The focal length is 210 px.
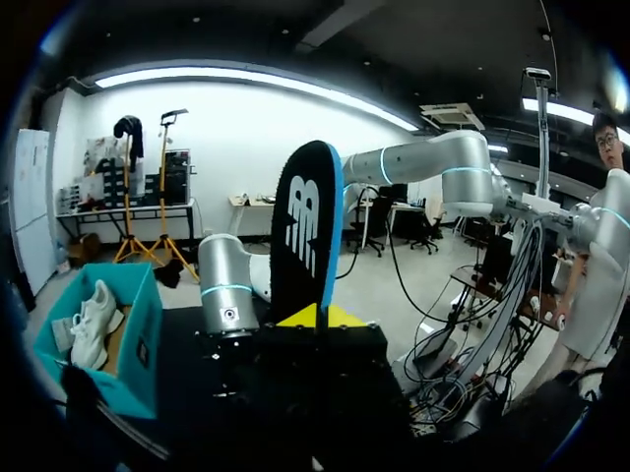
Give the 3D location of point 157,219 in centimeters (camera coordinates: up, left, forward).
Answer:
(17.1, 232.4, 229.6)

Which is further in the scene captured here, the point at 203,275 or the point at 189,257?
the point at 189,257

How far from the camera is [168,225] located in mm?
2469

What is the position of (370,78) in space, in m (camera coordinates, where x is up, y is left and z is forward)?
(2.753, -0.916, 2.887)

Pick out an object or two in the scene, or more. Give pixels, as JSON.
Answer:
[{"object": "shoebox", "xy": [119, 344]}, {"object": "insole", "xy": [306, 231]}]

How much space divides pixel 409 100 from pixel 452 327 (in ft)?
13.83

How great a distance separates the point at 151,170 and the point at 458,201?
317.9 cm

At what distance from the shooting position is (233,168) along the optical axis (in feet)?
8.74

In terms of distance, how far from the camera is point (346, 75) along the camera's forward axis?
2.69 meters

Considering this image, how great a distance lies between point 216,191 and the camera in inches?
104.01

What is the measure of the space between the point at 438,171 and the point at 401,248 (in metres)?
3.65

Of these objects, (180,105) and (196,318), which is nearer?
(196,318)

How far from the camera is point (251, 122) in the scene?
8.438 feet

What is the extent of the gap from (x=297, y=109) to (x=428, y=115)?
263.9 centimetres

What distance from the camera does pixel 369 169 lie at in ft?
1.68

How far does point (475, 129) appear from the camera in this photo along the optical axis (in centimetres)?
313.9

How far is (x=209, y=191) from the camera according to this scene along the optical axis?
2.59 meters

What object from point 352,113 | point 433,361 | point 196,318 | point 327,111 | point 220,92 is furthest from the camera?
point 352,113
